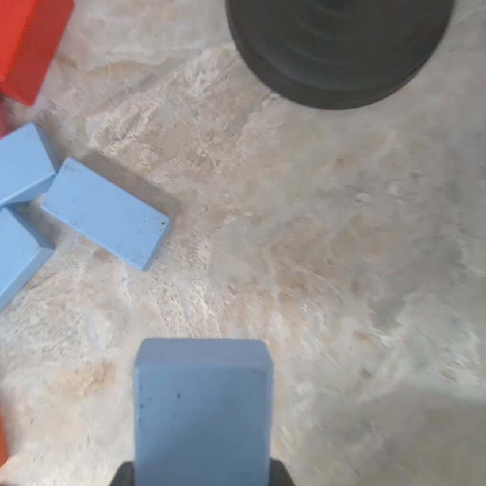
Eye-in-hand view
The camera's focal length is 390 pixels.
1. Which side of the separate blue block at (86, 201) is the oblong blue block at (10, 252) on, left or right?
Left.
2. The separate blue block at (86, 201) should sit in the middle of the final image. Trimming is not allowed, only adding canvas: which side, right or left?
Left.
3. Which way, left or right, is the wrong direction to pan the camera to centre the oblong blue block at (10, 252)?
Right.
